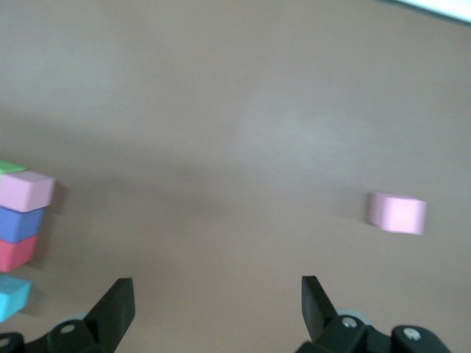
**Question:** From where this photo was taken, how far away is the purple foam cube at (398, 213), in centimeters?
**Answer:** Maybe 52.5 centimeters.

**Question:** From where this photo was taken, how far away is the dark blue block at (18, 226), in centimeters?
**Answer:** Maybe 53.5 centimeters.

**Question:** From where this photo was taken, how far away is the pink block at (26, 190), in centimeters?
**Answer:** Maybe 52.3 centimeters.

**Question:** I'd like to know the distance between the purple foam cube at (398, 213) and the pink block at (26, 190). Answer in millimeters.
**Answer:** I'd say 691 millimeters.

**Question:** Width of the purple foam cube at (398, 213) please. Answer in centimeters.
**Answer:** Looks like 6.9 centimeters.

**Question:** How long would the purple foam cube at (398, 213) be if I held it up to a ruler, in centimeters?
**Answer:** About 11.0 centimeters, I think.

